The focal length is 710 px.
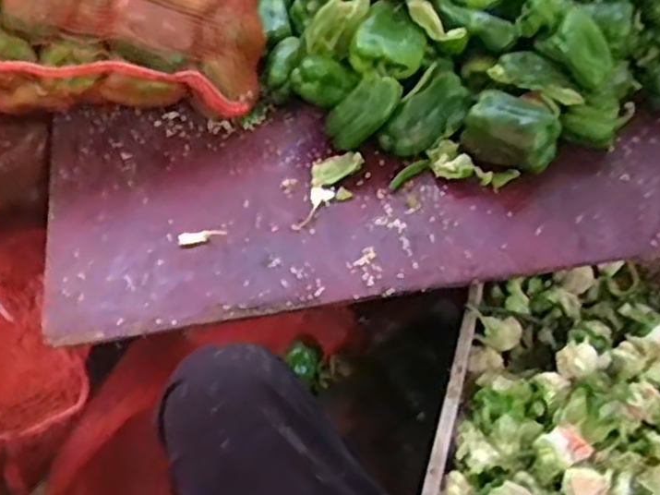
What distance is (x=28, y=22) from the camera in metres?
0.87

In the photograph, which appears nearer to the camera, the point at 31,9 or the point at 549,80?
the point at 31,9

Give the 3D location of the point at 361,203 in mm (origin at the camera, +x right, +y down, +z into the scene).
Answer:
(41, -57, 924)

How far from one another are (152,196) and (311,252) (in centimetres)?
23.6

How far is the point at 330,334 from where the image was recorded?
1.14 metres

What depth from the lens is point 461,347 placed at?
2.865ft

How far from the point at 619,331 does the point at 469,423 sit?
0.24 meters

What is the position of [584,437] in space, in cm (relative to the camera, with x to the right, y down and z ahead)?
(26.9, 20.0, 75.4)

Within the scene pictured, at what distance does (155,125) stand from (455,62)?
1.457 feet

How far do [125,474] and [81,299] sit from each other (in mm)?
306

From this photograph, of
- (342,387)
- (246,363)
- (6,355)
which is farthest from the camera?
(342,387)

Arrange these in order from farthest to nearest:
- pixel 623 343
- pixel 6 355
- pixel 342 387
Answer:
pixel 342 387 > pixel 6 355 > pixel 623 343

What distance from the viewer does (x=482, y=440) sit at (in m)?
0.79

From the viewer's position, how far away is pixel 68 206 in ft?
2.99

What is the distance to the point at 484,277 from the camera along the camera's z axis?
0.87 metres

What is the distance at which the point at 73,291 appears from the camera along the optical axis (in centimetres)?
81.3

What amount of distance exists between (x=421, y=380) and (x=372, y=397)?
0.269 feet

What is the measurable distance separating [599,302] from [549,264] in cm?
11.6

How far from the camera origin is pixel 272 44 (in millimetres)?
1118

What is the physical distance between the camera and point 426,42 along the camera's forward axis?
1038 millimetres

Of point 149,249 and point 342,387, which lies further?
point 342,387

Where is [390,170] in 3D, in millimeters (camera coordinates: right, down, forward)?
(82, -105, 974)

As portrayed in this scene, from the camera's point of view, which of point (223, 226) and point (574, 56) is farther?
point (574, 56)
